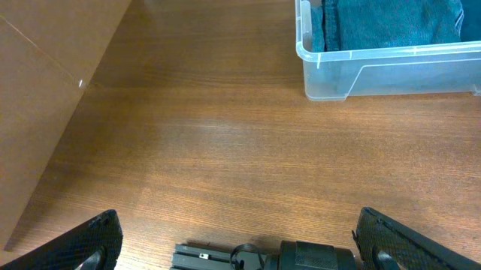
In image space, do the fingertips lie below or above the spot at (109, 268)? above
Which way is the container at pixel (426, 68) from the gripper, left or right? right
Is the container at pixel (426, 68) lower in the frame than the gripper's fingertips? no
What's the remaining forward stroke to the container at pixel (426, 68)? around 29.1 centimetres
